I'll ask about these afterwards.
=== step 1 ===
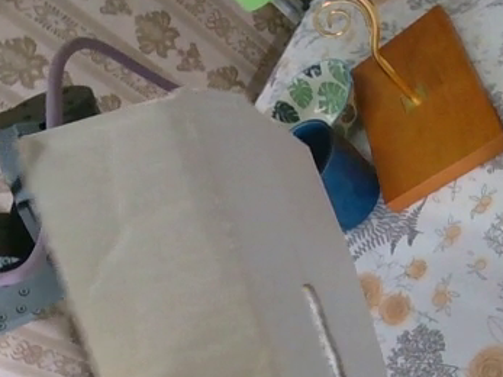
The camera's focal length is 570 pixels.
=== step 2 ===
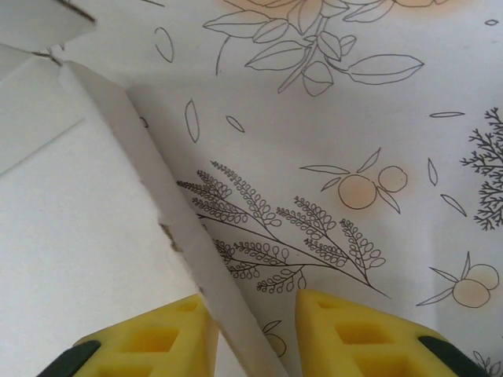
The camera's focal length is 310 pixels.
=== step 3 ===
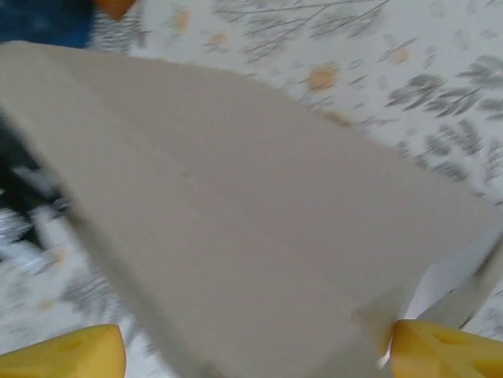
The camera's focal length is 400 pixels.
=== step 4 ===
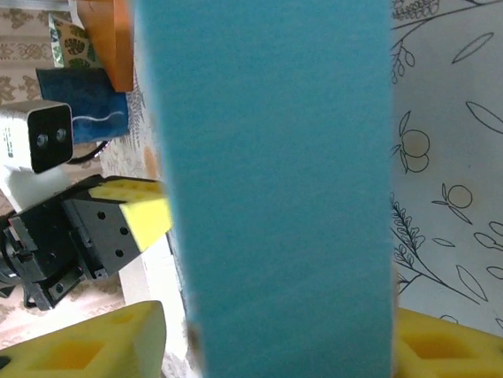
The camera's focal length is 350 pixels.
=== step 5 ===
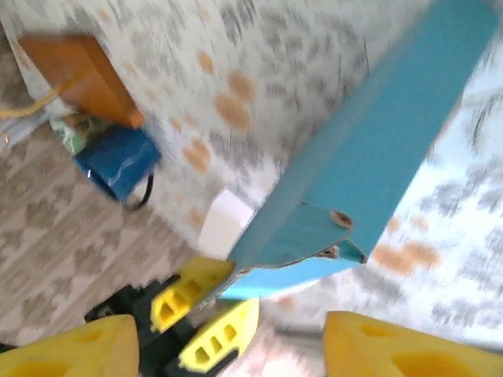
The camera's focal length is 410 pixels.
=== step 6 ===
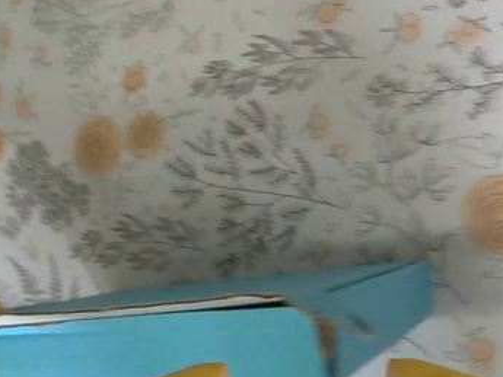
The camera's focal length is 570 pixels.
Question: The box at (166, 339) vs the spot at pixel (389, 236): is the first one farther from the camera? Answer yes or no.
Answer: No.

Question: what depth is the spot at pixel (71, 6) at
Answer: It's about 404mm away.

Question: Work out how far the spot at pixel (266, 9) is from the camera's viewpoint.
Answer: The spot at pixel (266, 9) sits about 327mm away.

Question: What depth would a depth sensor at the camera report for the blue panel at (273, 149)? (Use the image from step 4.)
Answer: The blue panel at (273, 149) sits about 50mm away.

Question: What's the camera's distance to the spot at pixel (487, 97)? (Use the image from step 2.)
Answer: Its depth is about 86mm.

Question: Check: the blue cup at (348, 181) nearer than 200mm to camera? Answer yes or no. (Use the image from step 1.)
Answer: No.

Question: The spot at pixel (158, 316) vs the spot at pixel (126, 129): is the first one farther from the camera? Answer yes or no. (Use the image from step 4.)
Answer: No.

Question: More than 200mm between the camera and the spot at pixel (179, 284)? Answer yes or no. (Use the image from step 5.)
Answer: Yes.

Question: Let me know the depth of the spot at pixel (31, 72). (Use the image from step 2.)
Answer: Roughly 90mm.

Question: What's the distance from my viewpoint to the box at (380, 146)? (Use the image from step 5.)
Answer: 139mm or so.

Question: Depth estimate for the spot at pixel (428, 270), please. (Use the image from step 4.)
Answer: Approximately 113mm.

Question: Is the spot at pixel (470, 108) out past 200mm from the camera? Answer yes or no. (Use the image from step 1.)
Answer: Yes.

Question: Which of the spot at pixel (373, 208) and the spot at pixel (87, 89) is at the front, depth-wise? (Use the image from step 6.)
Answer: It's the spot at pixel (373, 208).

